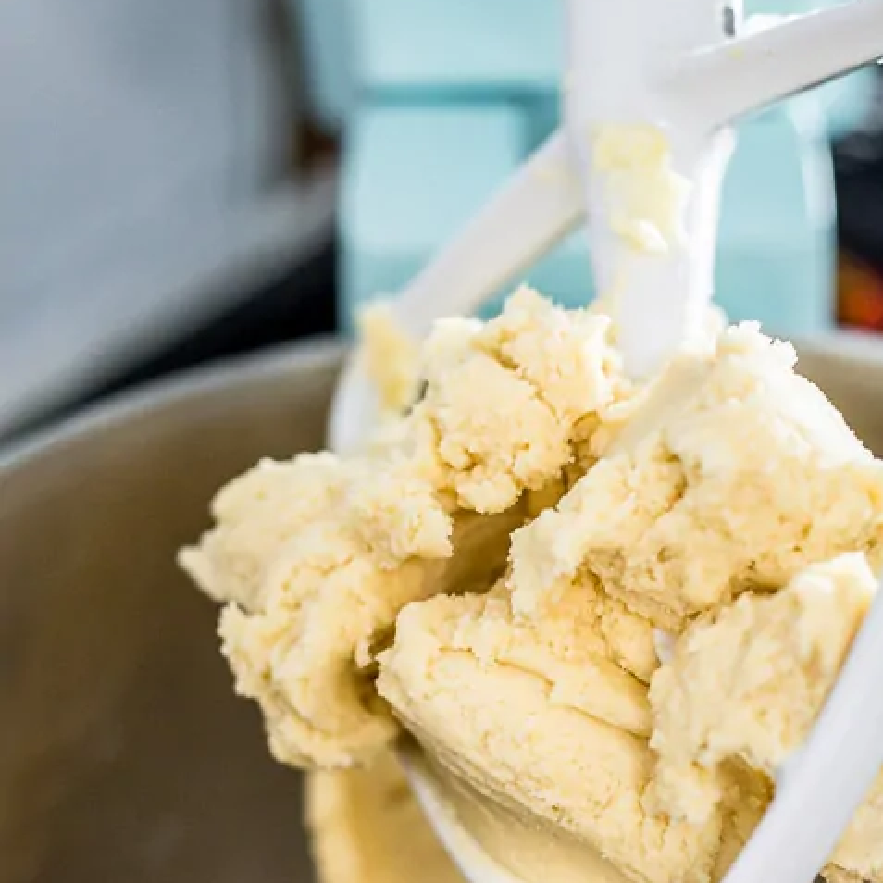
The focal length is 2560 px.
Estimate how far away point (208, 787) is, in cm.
51.3
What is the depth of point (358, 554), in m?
0.395
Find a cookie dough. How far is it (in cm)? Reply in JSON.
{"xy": [589, 780], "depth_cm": 37.4}
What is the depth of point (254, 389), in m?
0.499
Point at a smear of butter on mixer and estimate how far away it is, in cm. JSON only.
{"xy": [641, 186], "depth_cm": 39.5}
